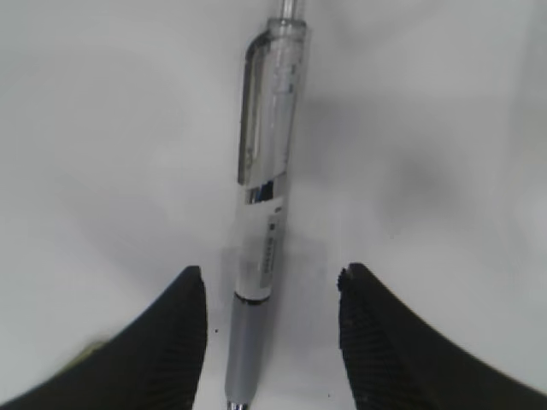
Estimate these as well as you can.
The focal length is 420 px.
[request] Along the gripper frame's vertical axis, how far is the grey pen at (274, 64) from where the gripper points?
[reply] Target offset 0.056 m up.
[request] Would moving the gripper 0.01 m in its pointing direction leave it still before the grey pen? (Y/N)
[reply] Y
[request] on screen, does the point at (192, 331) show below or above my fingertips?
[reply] The point at (192, 331) appears below the fingertips in the photo.
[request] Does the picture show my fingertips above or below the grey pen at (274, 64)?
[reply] The fingertips appear below the grey pen at (274, 64) in the picture.
